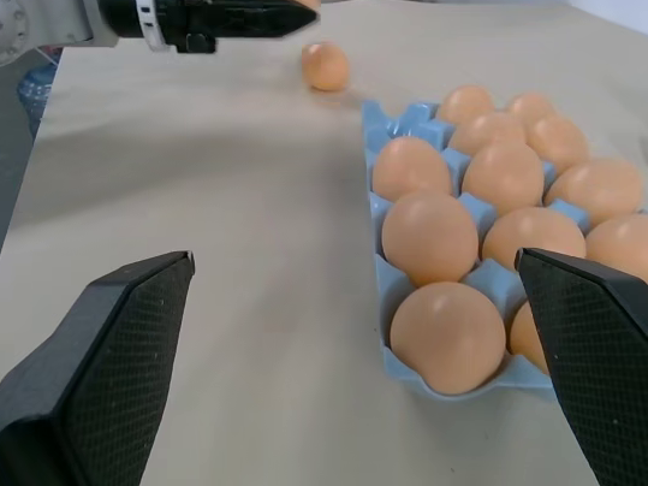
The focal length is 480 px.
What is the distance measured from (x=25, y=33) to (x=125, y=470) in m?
0.323

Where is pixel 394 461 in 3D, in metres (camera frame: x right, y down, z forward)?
(0.025, 0.077, 0.168)

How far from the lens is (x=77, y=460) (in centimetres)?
5.8

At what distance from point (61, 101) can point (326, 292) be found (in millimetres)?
305

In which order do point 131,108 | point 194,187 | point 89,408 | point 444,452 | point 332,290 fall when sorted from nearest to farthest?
1. point 89,408
2. point 444,452
3. point 332,290
4. point 194,187
5. point 131,108

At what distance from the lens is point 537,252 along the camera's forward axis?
0.099 metres

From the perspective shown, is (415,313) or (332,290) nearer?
(415,313)

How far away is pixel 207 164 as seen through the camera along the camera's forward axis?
32.8 centimetres

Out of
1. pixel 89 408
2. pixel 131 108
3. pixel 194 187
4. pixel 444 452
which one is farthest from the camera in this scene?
pixel 131 108

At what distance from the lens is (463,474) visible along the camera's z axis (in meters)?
0.164

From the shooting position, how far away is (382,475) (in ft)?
0.537

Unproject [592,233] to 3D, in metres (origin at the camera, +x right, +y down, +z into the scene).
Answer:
(0.133, -0.005, 0.232)

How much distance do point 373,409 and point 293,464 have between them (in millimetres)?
37

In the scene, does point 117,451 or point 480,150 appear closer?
point 117,451

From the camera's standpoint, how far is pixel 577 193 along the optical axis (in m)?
0.257

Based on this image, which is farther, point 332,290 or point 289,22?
point 289,22

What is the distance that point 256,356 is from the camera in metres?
0.201

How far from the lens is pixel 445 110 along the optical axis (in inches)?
13.07

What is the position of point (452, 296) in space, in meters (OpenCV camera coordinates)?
(0.050, 0.021, 0.184)

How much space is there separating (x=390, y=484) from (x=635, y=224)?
0.168 metres

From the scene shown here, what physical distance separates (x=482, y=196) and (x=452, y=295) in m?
0.090

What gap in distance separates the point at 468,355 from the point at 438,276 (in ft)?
0.149

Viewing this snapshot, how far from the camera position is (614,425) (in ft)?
0.229
